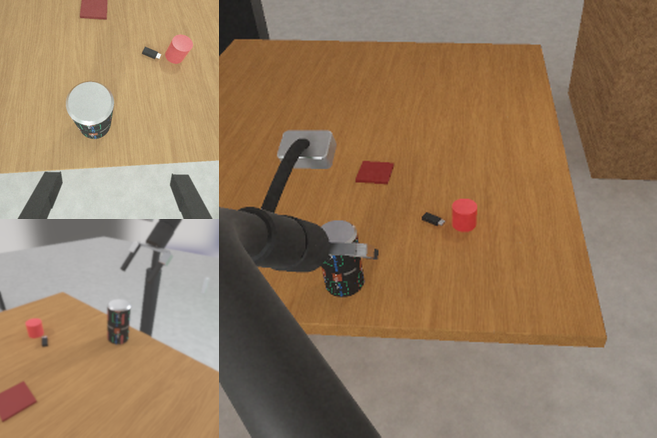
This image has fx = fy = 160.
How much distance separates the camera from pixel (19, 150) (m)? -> The camera is 0.309 m from pixel (19, 150).
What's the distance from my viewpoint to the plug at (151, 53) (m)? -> About 0.384 m.
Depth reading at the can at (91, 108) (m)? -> The depth is 0.213 m.
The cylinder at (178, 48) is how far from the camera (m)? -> The camera is 0.348 m from the cylinder at (178, 48).
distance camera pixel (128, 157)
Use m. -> 0.310 m.
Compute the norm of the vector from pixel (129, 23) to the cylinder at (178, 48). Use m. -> That's roughly 0.160 m.
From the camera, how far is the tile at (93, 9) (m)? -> The camera is 0.429 m from the tile at (93, 9).
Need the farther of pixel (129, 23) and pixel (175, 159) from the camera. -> I'd go with pixel (129, 23).
